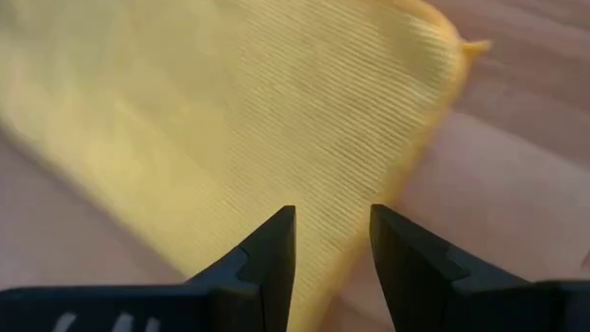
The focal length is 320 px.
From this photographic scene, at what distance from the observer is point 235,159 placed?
0.151 meters

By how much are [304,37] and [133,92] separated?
0.314ft

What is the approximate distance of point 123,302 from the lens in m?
0.036

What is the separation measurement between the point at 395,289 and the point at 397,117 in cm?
7.2

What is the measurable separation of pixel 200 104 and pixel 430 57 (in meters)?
0.107

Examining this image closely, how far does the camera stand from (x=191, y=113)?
0.158 metres

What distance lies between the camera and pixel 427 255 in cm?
6.8

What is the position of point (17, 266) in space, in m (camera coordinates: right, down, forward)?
(-0.167, 0.060, 0.194)

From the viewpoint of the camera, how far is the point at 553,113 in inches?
4.44

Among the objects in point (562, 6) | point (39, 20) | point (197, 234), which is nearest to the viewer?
point (562, 6)

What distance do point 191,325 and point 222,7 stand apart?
0.152 metres

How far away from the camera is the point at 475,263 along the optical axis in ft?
0.210

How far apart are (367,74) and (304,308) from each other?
106mm

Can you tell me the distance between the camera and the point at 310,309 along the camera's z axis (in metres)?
0.141

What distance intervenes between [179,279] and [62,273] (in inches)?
3.08

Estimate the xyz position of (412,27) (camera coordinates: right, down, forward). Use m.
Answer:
(0.048, -0.056, 0.126)

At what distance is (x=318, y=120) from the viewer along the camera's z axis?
5.48 inches

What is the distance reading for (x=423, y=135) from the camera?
0.126 metres

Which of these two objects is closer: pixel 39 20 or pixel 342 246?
pixel 342 246

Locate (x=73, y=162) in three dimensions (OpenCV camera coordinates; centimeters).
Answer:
(-12.5, -0.2, 18.1)

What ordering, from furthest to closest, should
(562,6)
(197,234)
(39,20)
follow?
(39,20) > (197,234) > (562,6)

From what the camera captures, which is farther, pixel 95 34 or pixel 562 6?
pixel 95 34
